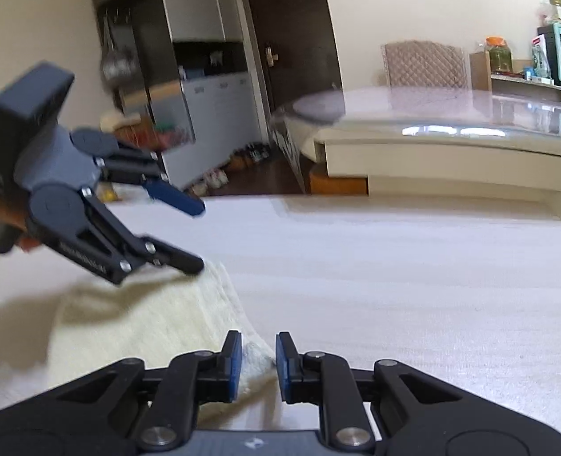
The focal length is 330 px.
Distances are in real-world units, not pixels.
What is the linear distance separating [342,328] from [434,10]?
1.755m

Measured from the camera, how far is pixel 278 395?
143mm

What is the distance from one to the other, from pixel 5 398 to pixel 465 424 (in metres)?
0.265

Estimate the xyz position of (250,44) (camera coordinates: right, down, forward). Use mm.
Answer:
(-284, -1948, 3090)

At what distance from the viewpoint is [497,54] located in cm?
112.4

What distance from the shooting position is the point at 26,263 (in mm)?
360

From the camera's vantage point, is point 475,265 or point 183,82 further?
point 183,82

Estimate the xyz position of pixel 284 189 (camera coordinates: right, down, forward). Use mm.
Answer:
(31, -273, 2342)

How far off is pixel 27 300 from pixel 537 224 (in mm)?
534

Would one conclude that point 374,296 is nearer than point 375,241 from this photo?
Yes

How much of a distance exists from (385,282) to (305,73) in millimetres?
3327

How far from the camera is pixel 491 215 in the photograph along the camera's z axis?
28.3 cm

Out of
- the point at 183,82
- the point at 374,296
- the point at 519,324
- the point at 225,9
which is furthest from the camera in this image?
the point at 225,9

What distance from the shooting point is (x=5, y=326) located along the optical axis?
0.230 m

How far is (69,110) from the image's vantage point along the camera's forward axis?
5.735 feet

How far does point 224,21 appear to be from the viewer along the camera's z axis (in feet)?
8.844

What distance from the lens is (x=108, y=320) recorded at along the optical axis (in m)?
0.211
